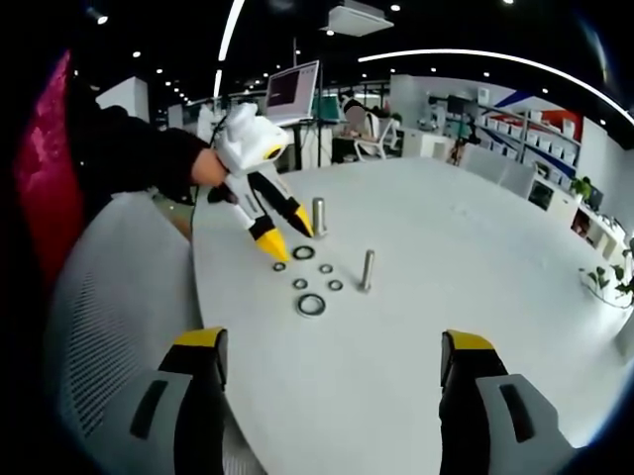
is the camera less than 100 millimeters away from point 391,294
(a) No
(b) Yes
a
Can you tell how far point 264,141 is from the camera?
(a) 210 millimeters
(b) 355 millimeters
a
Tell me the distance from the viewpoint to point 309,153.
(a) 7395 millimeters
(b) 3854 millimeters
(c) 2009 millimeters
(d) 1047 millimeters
c
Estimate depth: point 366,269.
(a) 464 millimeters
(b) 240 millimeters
b
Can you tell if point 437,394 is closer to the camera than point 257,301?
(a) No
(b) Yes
b
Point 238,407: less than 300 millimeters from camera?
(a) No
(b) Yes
b
